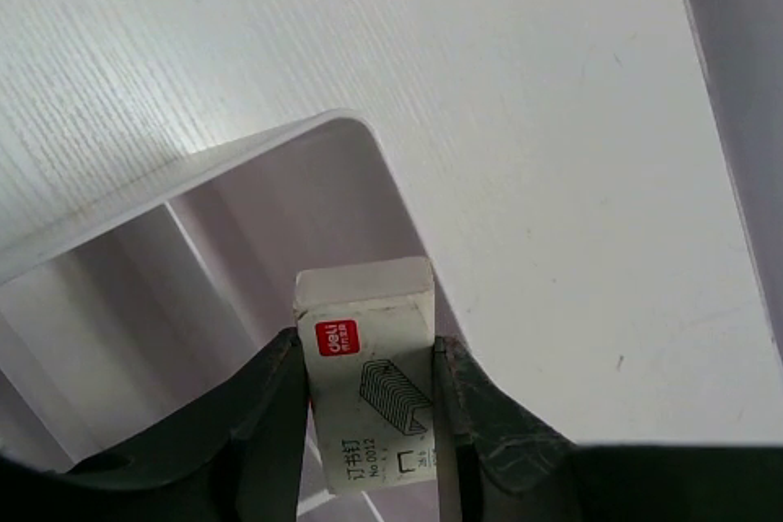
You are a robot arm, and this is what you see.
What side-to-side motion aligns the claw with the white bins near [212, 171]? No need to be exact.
4 centimetres to the left
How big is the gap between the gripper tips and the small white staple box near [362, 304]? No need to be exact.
2 centimetres
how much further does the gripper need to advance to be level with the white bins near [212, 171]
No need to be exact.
3 centimetres
